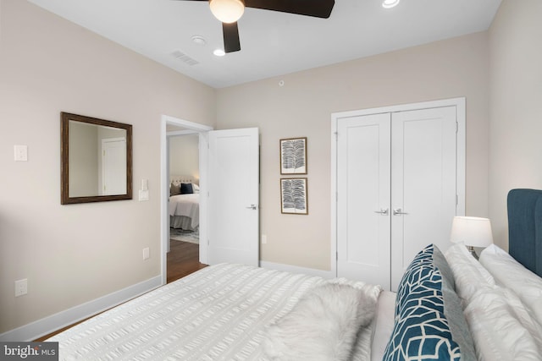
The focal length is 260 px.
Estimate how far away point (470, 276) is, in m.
1.18
